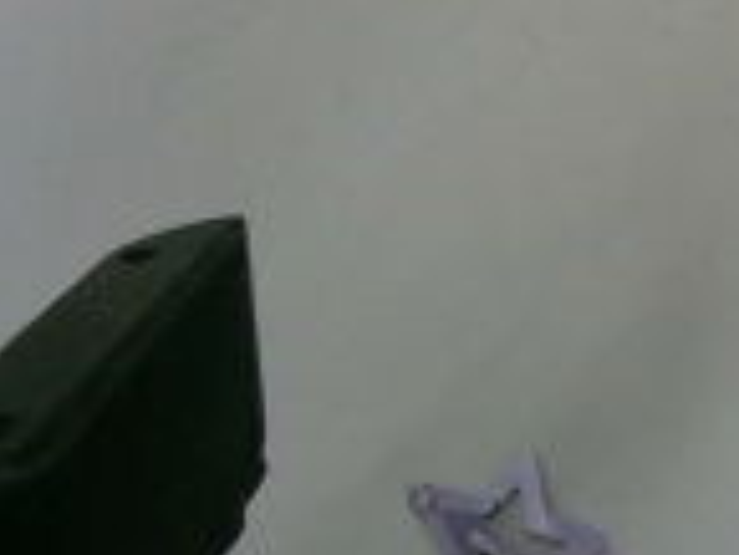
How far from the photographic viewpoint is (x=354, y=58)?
19.6 cm

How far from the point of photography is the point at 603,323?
0.18 metres

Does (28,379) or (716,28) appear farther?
(716,28)

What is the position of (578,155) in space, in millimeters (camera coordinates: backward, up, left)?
(-185, 21, -36)

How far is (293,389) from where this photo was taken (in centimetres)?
18.3

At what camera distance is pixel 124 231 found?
7.66 inches

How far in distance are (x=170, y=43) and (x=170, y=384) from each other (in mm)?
125

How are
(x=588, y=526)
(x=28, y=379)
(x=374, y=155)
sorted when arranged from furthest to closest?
(x=374, y=155)
(x=588, y=526)
(x=28, y=379)

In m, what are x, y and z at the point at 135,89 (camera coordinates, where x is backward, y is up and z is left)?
(-0.201, 0.033, 0.039)

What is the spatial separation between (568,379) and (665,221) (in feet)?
0.10

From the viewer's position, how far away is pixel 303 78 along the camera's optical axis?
0.20m

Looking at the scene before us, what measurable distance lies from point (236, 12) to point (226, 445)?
120 mm

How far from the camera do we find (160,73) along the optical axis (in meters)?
0.20

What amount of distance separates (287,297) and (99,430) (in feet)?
0.36

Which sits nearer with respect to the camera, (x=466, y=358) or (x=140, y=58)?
(x=466, y=358)

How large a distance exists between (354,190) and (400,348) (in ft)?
0.09

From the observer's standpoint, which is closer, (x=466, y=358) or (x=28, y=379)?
(x=28, y=379)

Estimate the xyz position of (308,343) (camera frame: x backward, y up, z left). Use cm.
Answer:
(-18.5, -1.0, 0.9)

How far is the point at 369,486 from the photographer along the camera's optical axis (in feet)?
0.58

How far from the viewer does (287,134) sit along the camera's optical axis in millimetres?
194

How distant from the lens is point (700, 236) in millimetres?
179

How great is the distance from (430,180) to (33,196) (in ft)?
0.22

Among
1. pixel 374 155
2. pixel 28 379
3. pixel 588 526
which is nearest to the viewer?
pixel 28 379
